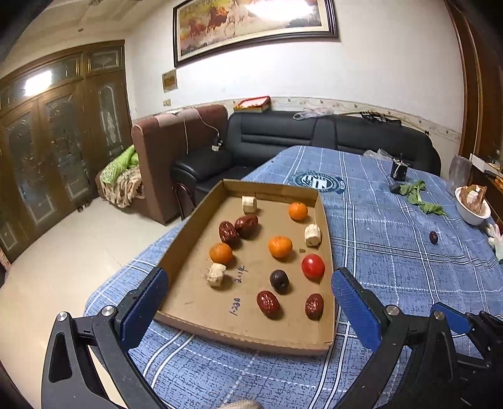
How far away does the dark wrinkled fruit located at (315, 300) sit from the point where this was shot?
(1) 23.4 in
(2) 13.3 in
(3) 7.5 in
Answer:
(3) 7.5 in
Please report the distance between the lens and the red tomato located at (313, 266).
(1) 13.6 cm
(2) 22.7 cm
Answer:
(2) 22.7 cm
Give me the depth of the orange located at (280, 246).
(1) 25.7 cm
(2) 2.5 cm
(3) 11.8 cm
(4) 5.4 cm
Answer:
(1) 25.7 cm
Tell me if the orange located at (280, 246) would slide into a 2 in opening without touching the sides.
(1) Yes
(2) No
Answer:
(1) Yes
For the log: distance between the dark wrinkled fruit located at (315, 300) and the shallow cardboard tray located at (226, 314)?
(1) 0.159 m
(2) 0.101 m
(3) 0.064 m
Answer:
(2) 0.101 m
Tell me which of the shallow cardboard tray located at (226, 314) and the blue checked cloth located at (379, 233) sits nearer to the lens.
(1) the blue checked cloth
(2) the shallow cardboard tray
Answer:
(2) the shallow cardboard tray
